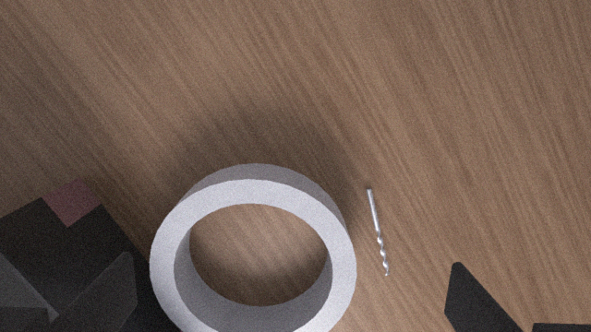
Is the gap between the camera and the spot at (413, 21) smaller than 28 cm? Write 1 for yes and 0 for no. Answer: 1
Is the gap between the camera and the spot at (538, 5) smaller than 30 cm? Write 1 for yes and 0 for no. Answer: 1
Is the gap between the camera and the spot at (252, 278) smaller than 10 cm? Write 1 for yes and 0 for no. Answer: 0
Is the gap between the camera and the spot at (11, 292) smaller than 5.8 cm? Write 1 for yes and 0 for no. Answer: 0
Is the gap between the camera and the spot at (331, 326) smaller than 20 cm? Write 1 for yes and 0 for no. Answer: 1
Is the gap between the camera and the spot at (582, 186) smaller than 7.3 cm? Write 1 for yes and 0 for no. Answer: 0
